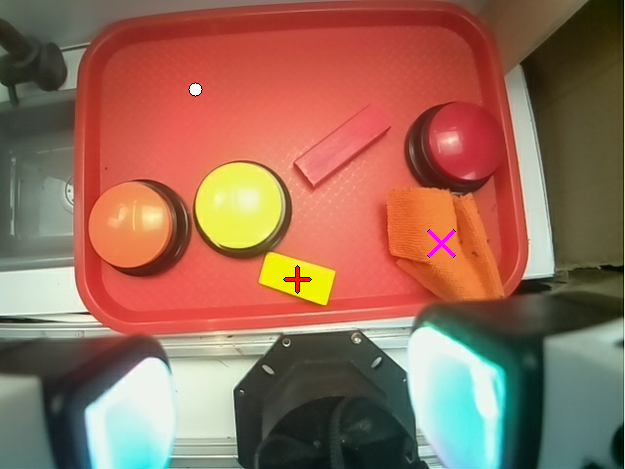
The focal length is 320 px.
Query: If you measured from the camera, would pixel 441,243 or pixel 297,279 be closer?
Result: pixel 441,243
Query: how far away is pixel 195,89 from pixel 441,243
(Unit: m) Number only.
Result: 0.271
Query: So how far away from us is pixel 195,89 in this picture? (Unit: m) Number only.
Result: 0.315
